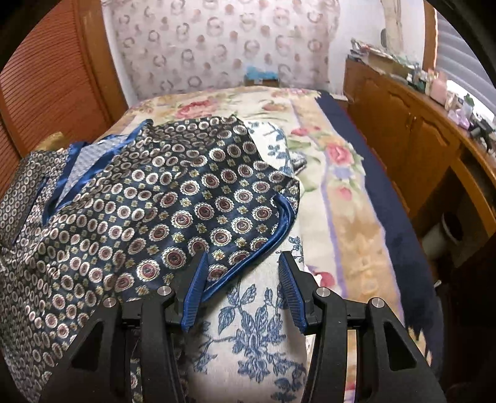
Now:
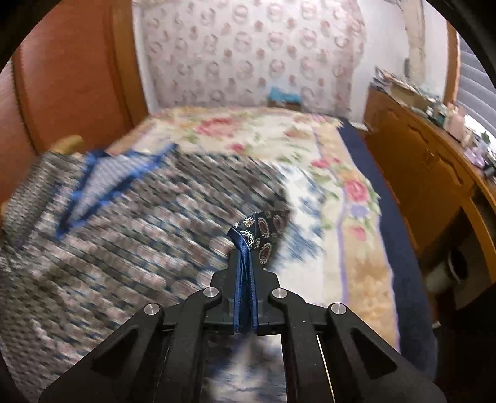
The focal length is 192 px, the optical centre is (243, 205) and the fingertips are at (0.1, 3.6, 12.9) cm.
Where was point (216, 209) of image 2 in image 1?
[185, 162]
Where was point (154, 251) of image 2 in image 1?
[130, 207]
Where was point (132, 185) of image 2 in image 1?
[111, 161]
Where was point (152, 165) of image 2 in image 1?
[127, 140]
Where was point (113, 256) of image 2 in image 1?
[93, 221]
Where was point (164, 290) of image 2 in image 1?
[141, 239]
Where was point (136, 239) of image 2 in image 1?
[113, 200]
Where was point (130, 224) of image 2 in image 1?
[108, 190]
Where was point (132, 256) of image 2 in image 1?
[109, 216]
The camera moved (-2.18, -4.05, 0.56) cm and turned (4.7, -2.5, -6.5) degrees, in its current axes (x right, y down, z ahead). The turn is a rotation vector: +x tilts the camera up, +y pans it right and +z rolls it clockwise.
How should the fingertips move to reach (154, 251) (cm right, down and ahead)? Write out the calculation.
Same point in image 1: (130, 207)
Lens distortion: too large to triangulate
Depth ≈ 16.6 cm
Right of the camera ≈ -8.4 cm
Down from the camera ≈ 4.4 cm
Offset = (right, down, depth) − fingertips = (-8.4, 4.4, 16.6) − (0.1, 3.6, 12.9) = (-8.5, 0.8, 3.7) cm
Between the fingers? no
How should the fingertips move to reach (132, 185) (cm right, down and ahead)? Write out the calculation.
Same point in image 1: (111, 161)
Lens distortion: too large to triangulate
Depth ≈ 24.3 cm
Right of the camera ≈ -16.0 cm
Down from the camera ≈ -2.9 cm
Offset = (right, down, depth) − fingertips = (-16.0, -2.9, 24.3) − (0.1, 3.6, 12.9) = (-16.1, -6.5, 11.4) cm
Between the fingers? no
